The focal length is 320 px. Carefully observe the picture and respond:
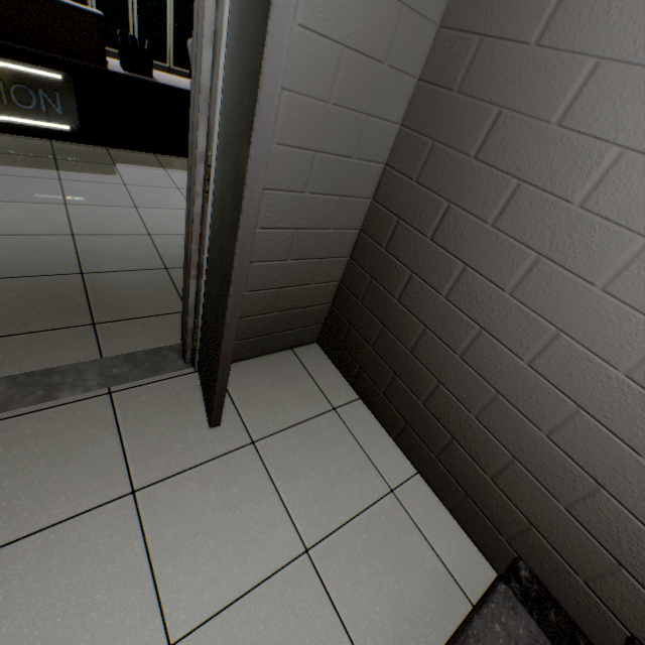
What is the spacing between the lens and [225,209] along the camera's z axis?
1.03m

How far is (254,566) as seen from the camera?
3.85 ft

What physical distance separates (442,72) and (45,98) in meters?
3.99

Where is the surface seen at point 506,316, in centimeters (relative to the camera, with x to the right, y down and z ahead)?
(68, -2, 120)

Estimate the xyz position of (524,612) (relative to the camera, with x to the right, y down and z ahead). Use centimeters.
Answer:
(73, 104, 116)

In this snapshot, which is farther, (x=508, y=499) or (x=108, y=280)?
(x=108, y=280)

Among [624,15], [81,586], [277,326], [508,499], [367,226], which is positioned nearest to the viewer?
[624,15]

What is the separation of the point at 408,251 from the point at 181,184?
10.1 ft

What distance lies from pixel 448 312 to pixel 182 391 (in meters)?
1.33

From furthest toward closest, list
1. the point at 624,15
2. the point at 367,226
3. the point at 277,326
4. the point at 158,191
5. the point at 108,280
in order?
the point at 158,191 > the point at 108,280 > the point at 277,326 > the point at 367,226 > the point at 624,15

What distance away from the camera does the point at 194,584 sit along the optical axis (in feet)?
3.58

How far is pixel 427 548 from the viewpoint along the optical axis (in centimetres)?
140

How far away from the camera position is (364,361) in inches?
73.3

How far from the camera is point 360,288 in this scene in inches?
70.5

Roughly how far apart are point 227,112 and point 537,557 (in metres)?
1.92

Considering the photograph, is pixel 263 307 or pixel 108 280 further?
pixel 108 280

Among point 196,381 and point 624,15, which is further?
point 196,381

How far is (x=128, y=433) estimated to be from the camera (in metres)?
1.40

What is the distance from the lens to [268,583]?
1150mm

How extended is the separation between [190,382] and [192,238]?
772mm

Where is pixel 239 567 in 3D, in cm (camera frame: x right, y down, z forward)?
(-30, 88, 116)

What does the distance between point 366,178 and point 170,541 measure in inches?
66.2

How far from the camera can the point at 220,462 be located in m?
1.42
